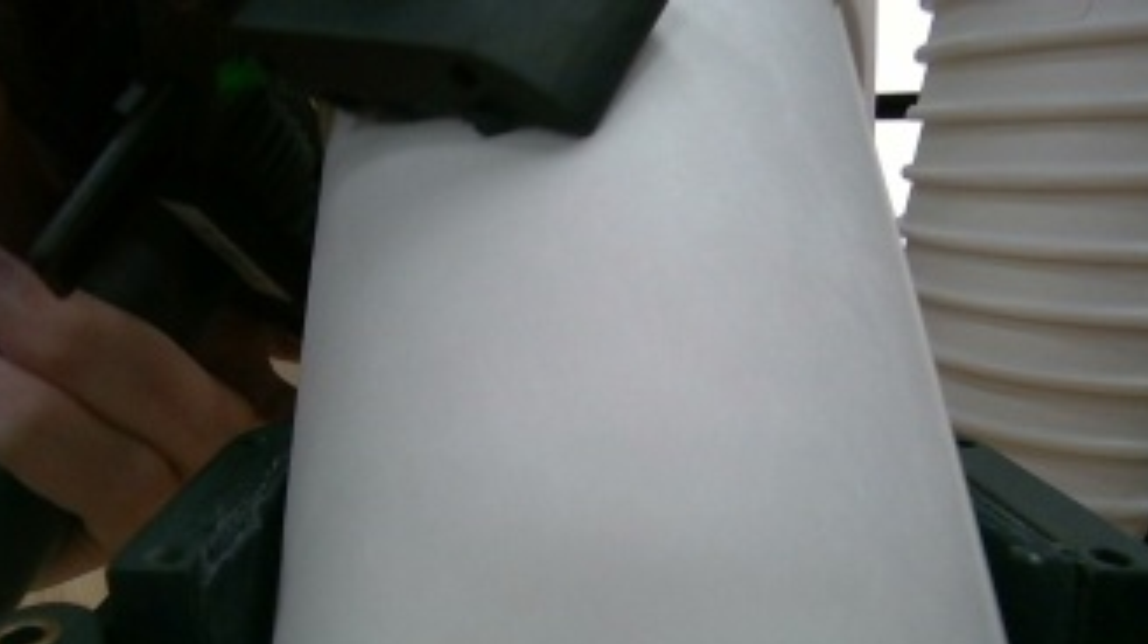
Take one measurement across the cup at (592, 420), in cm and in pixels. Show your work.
Real size ≈ 6.1 cm
Endpoints: (299, 420), (946, 420)
Apparent size = 946 − 299 = 647 px
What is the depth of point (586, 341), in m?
0.06
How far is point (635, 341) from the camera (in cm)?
6.2
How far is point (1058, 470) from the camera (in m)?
0.17
